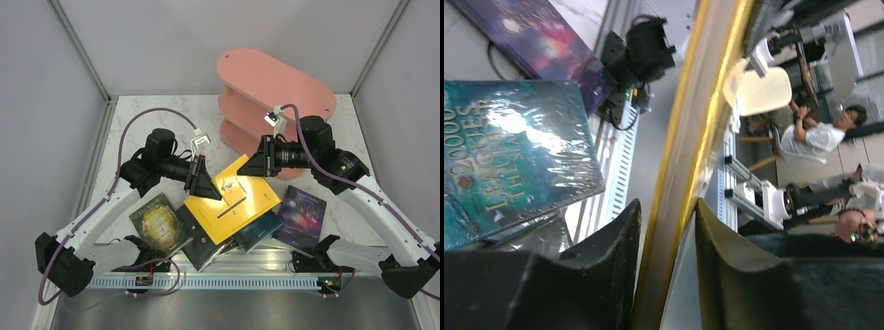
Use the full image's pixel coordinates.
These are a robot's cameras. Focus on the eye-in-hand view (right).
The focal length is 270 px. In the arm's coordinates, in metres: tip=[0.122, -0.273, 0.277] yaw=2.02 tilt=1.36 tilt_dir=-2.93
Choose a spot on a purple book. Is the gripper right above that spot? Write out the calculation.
Purple book: at (534, 38)
Where the gripper would land: (511, 233)
Offset right in the picture ≈ -0.023 m (measured parallel to the ground, though from here the point appears right of the landing spot)
Offset up in the picture ≈ 0.259 m
Picture right, in the arm's axes = (cos(yaw), sin(yaw)) = (cos(2.02), sin(2.02)) = (-0.434, 0.901)
Picture up, in the arm's axes = (-sin(yaw), cos(yaw)) = (-0.901, -0.434)
Move = offset right × picture right + offset up × picture up = -0.023 × (-0.434, 0.901) + 0.259 × (-0.901, -0.434) = (-0.223, -0.133) m
Goal = tip + move = (0.122, -0.273) + (-0.223, -0.133) = (-0.101, -0.406) m
Distance to move = √((-0.223)² + (-0.133)²) = 0.260 m
Lined up (within 0.02 m)? 0.260 ≥ 0.02, so no
